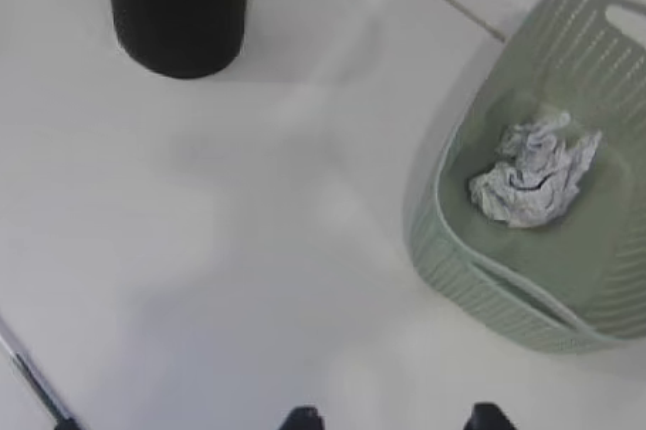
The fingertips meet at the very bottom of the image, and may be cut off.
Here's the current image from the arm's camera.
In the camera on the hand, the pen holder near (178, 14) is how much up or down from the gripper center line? 46 mm up
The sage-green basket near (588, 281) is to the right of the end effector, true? yes
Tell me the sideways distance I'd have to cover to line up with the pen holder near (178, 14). 111 mm to the left
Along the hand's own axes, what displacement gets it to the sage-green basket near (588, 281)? 139 mm to the right; 123 mm down; 325 mm forward
